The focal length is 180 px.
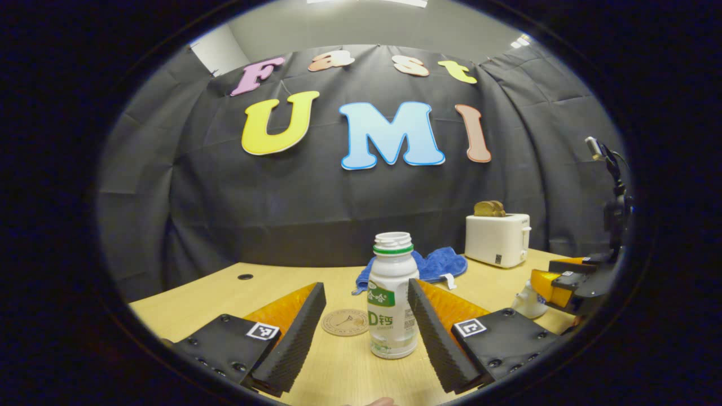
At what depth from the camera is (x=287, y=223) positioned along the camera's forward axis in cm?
61.8

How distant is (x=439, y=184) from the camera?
611 millimetres

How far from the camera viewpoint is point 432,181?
0.609 meters

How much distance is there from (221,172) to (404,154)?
757 millimetres

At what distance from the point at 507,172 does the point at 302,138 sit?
91.4cm

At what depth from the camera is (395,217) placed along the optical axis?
61.5 cm

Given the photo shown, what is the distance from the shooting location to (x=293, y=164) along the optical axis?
617 mm

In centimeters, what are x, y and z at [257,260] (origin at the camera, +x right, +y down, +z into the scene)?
(-43.0, 26.0, 63.8)

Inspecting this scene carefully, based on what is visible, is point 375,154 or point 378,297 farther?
point 375,154

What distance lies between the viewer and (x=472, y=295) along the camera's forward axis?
320 mm

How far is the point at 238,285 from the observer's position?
444 mm

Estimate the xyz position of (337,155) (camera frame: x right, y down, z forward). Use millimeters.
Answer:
(-80, -206, 618)

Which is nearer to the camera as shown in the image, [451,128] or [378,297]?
[378,297]

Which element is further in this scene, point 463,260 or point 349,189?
point 349,189

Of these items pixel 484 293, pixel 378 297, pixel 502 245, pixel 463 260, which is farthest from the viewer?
pixel 463 260

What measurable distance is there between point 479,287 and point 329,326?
1.233ft

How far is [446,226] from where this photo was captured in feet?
2.030

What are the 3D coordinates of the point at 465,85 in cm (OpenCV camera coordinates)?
(55.9, -72.7, 62.7)

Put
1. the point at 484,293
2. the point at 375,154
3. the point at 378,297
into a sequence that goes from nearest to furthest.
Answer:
the point at 378,297 → the point at 484,293 → the point at 375,154

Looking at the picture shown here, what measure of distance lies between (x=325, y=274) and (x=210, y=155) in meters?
0.786

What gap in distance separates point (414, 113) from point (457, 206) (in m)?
0.445

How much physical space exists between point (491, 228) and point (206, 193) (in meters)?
1.115

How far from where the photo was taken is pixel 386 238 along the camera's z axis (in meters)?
0.178
